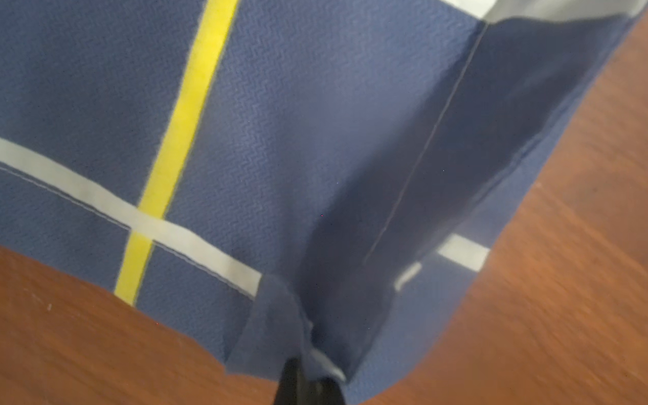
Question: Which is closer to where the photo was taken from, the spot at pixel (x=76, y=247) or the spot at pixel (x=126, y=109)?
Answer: spot at pixel (x=126, y=109)

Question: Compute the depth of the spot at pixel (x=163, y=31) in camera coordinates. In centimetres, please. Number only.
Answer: 9.7

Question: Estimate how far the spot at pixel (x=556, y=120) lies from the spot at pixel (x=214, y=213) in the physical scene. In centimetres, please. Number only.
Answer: 11.1

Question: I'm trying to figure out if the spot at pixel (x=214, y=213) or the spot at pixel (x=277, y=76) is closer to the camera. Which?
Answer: spot at pixel (x=277, y=76)

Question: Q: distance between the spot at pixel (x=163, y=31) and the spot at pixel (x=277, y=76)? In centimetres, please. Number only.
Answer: 3.7

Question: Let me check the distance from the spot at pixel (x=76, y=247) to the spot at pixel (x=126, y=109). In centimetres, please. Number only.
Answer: 5.8

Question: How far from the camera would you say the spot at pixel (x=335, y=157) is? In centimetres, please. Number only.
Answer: 10.9

